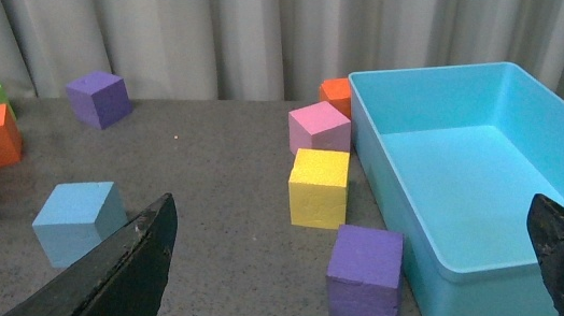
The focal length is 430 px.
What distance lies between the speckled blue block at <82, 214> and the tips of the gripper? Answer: 37.8 cm
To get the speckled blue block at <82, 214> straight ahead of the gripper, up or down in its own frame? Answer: down
